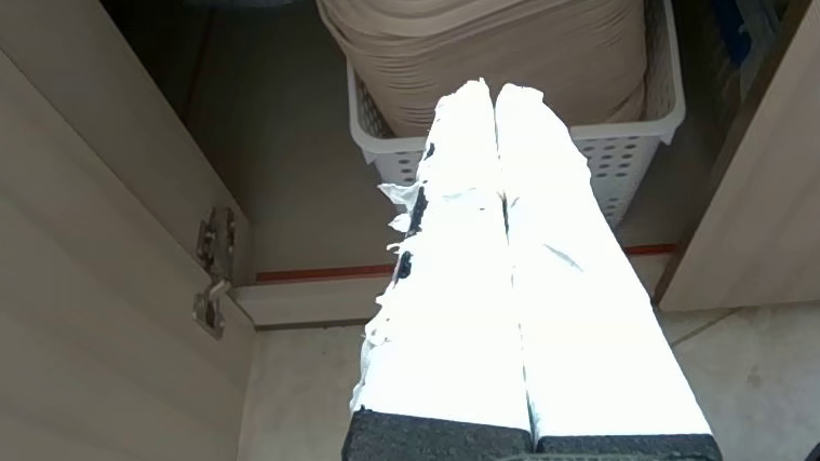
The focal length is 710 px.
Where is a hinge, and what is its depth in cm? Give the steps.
Position in the image: (219, 227)
Endpoints: (208, 333), (218, 207)
Size in the image = √((218 − 208)² + (333 − 207)²) = 126 px
Real size ≈ 10.9 cm
Depth = focal length × real size / size in the image = 710 × 10.9 / 126 = 61.4 cm
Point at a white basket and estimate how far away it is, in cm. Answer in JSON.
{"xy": [618, 146], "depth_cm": 55.2}
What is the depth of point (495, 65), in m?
0.510
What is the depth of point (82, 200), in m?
0.432
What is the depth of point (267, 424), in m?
0.705
